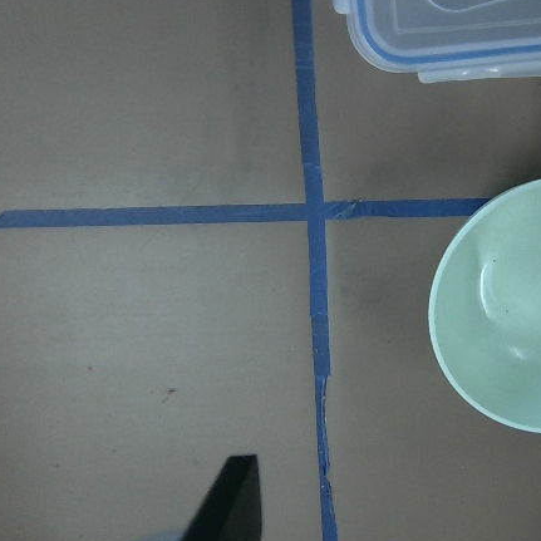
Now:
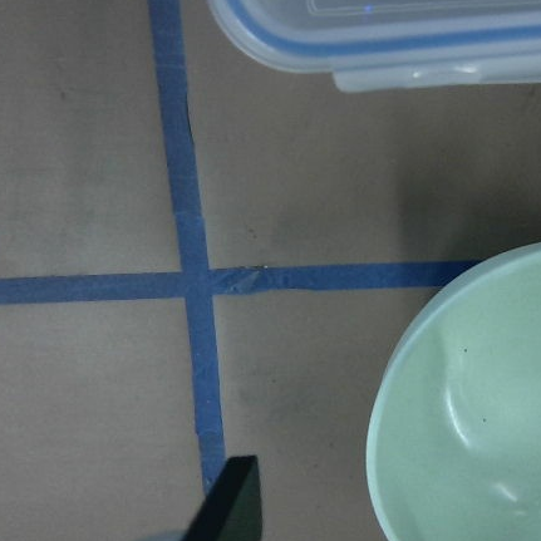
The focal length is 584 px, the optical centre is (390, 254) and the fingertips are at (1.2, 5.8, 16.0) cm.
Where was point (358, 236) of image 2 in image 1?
[422, 180]
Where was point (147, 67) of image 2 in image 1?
[290, 68]
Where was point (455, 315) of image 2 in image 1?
[486, 232]
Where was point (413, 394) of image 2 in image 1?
[458, 288]
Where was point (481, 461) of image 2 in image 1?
[504, 338]
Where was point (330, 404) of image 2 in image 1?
[401, 298]
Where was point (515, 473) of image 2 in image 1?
[527, 348]
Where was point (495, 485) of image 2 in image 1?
[513, 354]
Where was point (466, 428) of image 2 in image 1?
[494, 316]
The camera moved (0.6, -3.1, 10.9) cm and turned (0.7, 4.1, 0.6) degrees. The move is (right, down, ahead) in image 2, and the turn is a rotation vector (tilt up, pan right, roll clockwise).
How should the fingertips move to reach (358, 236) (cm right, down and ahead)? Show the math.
Same point in image 1: (422, 180)
Lens distortion: small
Corrected for the turn = (422, 180) rotated by (-0.7, -4.1, -0.6) degrees = (379, 187)
Shift in y = 187 - 236 = -49 px
Pixels from centre = 187 - 254 = -67 px
Depth = (focal length × move down - pixels from centre × move ahead) / shift = (584 × (-3.1) - (-67) × 10.9) / (-49) = (-1810.4 - (-730.3)) / (-49) = -1080.1 / (-49) = 22.0 cm
Right of the camera = (x - centre x) × depth / focal length = (358 - 390) × 22.0 / 584 = -1.2 cm
Down from the camera = (y - centre y) × depth / focal length = (236 - 254) × 22.0 / 584 = -0.7 cm
From the fingertips = (right, down, depth) - fingertips = (-1.2, -0.7, 22.0) - (1.2, 5.8, 16.0) = (-2.4, -6.5, 6.0) cm
Between the fingers? no
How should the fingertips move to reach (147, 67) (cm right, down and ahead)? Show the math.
Same point in image 1: (290, 68)
Lens distortion: small
Corrected for the turn = (290, 68) rotated by (-0.7, -4.1, -0.6) degrees = (245, 74)
Shift in x = 245 - 147 = 98 px
Pixels from centre = 245 - 390 = -145 px
Depth = (focal length × move right - pixels from centre × move ahead) / shift = (584 × 0.6 - (-145) × 10.9) / 98 = (350.4 - (-1580.5)) / 98 = 1930.9 / 98 = 19.7 cm
Right of the camera = (x - centre x) × depth / focal length = (147 - 390) × 19.7 / 584 = -8.2 cm
Down from the camera = (y - centre y) × depth / focal length = (67 - 254) × 19.7 / 584 = -6.3 cm
From the fingertips = (right, down, depth) - fingertips = (-8.2, -6.3, 19.7) - (1.2, 5.8, 16.0) = (-9.4, -12.1, 3.7) cm
Between the fingers? no
